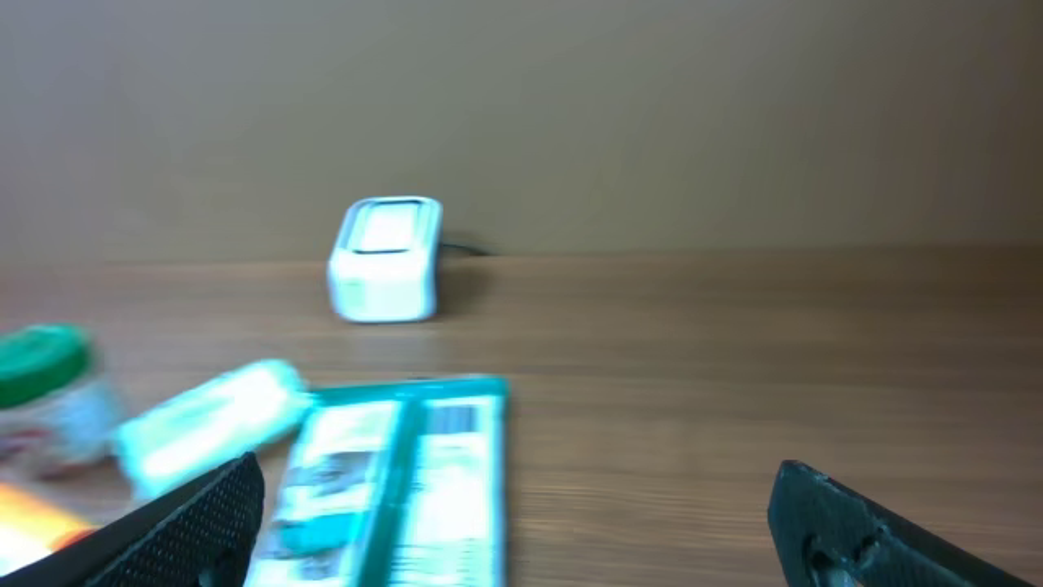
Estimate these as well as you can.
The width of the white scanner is 10.1 centimeters.
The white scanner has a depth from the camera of 50.5 centimeters.
